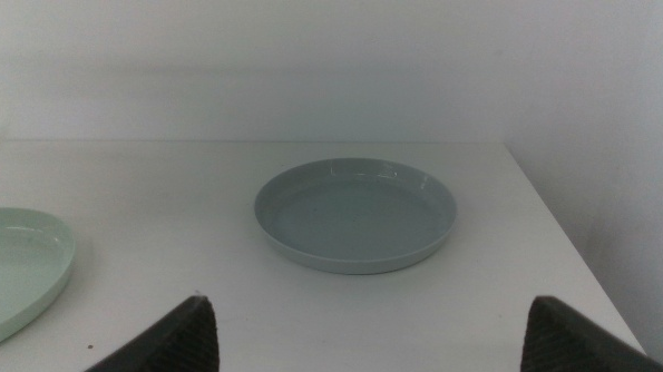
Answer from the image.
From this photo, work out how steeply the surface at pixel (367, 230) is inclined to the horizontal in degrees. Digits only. 2
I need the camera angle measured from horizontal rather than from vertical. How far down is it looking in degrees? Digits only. 28
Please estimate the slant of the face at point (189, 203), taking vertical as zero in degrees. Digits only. 90
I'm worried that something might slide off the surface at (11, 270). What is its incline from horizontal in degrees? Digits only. 7
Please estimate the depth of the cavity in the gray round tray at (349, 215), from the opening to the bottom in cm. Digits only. 1.7
